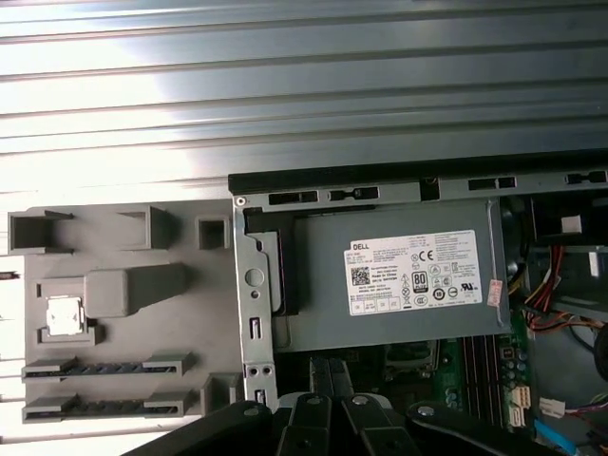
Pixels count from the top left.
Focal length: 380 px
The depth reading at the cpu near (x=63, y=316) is 13.8 in.
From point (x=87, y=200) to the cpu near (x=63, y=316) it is 4.5 in.
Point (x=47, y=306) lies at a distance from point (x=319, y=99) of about 13.1 in.
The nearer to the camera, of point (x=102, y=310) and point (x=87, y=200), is point (x=102, y=310).
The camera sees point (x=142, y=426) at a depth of 14.3 in.
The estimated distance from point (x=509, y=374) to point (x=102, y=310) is 13.5 in.
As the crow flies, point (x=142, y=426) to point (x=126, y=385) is 1.7 in.
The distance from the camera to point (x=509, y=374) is 13.5 in.
